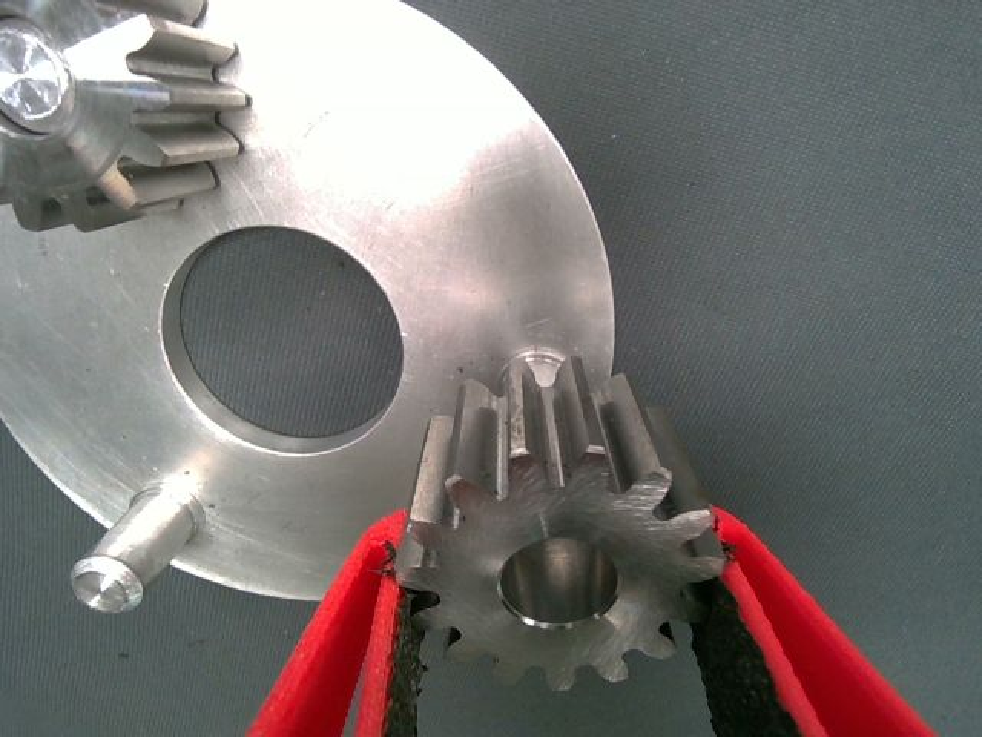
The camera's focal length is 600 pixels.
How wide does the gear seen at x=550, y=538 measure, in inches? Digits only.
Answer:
1.5
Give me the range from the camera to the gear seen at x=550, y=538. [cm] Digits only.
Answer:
7.3
